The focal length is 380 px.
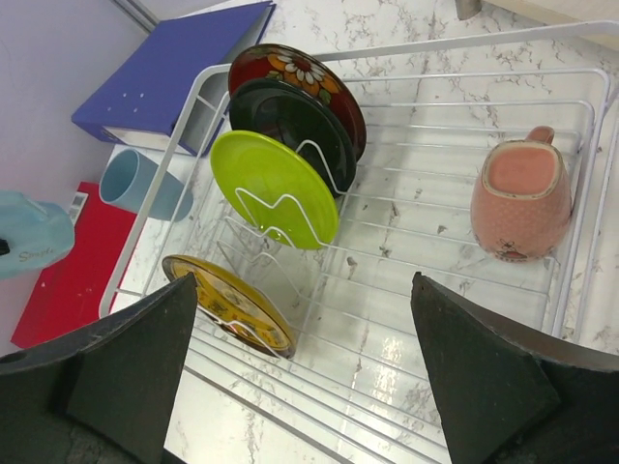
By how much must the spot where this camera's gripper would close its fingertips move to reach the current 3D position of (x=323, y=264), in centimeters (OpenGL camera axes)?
(1.9, -1.3, -25.8)

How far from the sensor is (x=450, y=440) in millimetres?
110

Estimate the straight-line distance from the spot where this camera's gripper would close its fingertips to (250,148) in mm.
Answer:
227

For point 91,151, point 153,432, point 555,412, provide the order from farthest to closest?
point 91,151 → point 153,432 → point 555,412

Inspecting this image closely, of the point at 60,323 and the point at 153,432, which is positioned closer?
the point at 153,432

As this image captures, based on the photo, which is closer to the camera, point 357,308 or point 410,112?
point 357,308

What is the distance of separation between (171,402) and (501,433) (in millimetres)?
96

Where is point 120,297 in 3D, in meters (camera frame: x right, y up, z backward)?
(-0.283, -0.098, -0.569)

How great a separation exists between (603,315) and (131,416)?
318 mm

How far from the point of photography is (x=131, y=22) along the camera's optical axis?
0.781m

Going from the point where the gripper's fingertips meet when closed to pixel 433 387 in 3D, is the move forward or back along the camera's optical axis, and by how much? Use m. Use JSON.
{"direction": "back", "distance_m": 0.025}

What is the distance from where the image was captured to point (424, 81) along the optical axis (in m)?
0.419

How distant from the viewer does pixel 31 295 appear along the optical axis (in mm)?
688

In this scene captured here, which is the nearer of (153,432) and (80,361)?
(80,361)

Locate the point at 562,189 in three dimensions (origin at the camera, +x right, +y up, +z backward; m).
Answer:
(0.157, 0.026, -0.230)

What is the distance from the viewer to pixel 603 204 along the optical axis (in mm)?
295

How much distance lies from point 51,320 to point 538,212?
722 mm

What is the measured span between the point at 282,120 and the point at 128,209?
0.834ft

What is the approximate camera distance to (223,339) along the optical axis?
1.457ft

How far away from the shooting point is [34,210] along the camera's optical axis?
34.4 cm

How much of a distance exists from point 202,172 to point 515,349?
0.538 metres

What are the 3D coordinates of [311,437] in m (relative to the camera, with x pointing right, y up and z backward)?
(0.004, -0.193, -0.354)

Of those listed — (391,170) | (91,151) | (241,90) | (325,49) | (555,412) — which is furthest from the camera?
(91,151)

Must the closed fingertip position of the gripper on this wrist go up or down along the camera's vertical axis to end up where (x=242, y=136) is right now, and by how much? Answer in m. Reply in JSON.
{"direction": "up", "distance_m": 0.106}

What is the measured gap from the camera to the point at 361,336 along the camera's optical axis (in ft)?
1.185

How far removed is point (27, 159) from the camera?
0.661 metres

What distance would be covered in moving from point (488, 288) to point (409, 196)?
117 millimetres
